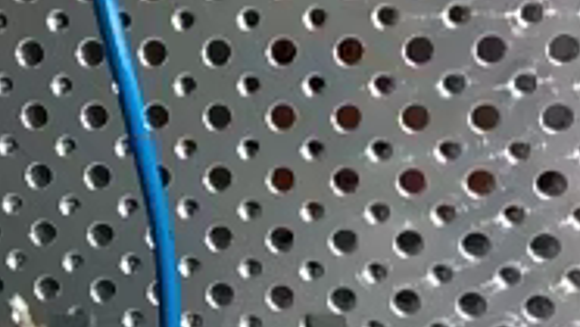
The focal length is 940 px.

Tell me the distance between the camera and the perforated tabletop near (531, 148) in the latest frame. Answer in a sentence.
From where the picture was taken, the perforated tabletop near (531, 148) in the latest frame is about 0.292 m away.
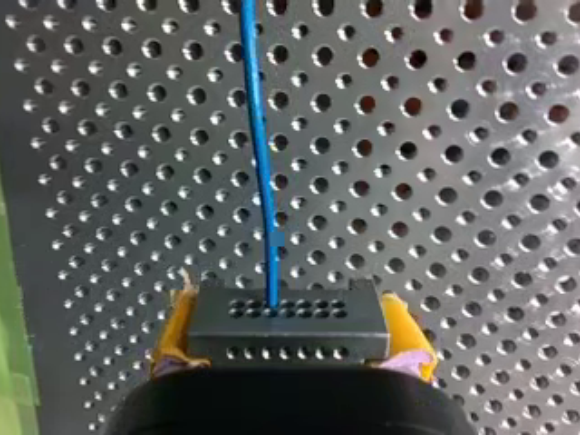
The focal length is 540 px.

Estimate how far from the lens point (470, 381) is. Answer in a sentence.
The image puts point (470, 381) at a depth of 0.299 m.
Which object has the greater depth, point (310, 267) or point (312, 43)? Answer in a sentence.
Between point (310, 267) and point (312, 43), the more distant from the lens is point (310, 267).
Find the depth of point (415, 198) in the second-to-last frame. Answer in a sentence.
Point (415, 198) in the second-to-last frame sits 0.298 m from the camera.
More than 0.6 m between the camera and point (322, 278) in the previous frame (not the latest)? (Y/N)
N
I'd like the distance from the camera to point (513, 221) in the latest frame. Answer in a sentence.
The distance from the camera to point (513, 221) in the latest frame is 0.261 m.
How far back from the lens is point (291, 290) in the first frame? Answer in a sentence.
By my estimate, point (291, 290) in the first frame is 0.307 m from the camera.
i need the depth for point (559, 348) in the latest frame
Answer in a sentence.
Relative to the camera, point (559, 348) in the latest frame sits at a depth of 0.281 m.
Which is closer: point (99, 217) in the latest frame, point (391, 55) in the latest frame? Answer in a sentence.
For point (99, 217) in the latest frame versus point (391, 55) in the latest frame, closer to the camera is point (391, 55) in the latest frame.
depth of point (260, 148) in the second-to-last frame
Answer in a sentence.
The estimated depth of point (260, 148) in the second-to-last frame from the camera is 0.298 m.
